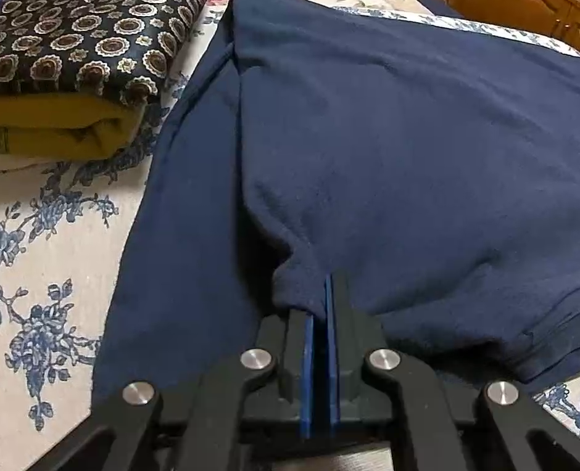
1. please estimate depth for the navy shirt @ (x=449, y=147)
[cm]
18.1
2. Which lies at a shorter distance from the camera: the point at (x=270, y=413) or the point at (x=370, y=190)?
point at (x=270, y=413)
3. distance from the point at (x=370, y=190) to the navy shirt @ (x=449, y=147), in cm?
6.2
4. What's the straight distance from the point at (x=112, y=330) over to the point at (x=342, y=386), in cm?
8.7
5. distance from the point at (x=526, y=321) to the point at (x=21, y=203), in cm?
22.4
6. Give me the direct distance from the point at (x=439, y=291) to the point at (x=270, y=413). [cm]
8.5
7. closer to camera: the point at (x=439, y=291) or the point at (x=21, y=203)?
point at (x=439, y=291)
